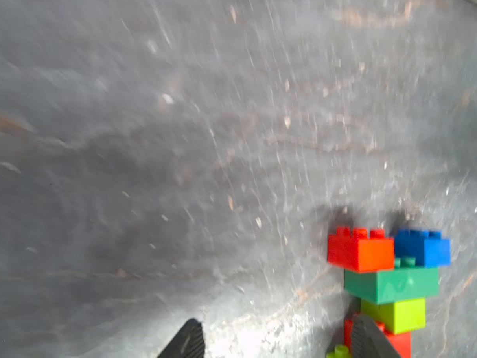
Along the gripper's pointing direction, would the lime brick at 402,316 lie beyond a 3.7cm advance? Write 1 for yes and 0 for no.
1

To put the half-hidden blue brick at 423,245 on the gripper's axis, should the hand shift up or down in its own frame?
Go down.

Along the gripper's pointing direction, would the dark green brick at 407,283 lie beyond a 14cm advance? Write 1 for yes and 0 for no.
0

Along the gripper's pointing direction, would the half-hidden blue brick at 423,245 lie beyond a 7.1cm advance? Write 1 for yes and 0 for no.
1

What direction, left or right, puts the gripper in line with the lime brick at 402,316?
Right, as far as I can tell.

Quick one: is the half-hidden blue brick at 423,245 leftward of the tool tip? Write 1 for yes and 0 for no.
0

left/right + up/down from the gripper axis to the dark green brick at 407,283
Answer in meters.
The gripper should go 0.092m right and 0.050m down.

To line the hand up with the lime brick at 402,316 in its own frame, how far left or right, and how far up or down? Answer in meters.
Go 0.086m right and 0.066m down.

